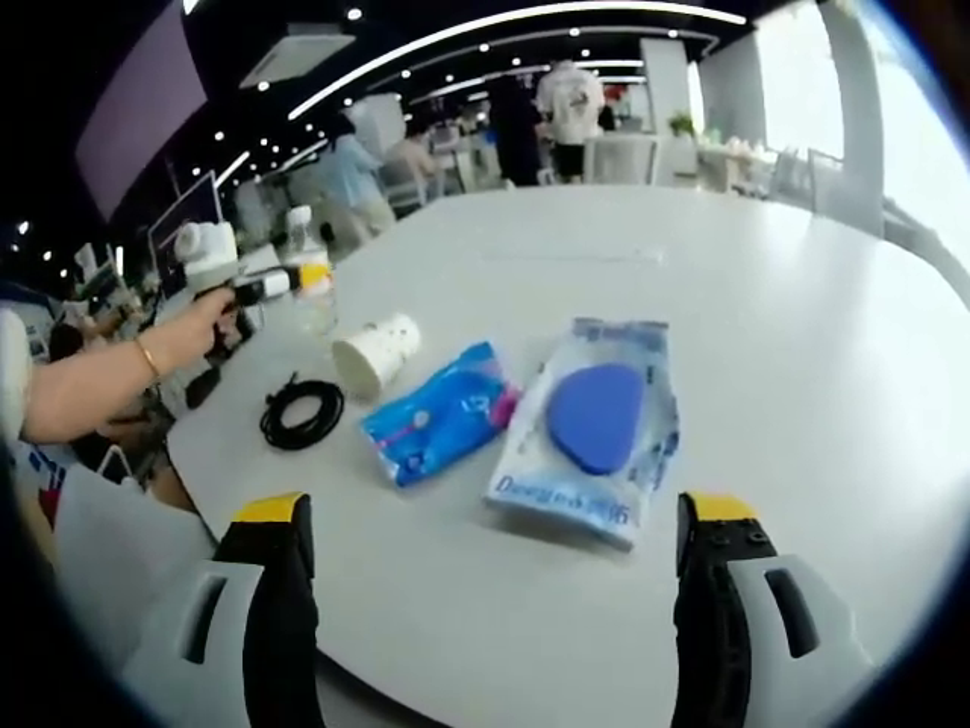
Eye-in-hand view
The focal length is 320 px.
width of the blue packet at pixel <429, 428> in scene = 6.4 centimeters.
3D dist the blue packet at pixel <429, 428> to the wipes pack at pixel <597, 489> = 13.6 centimeters.
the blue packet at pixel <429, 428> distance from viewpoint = 24.9 centimeters.
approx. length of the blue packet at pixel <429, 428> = 12.2 centimeters.
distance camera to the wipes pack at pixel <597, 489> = 19.1 centimeters.
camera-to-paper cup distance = 29.2 centimeters.
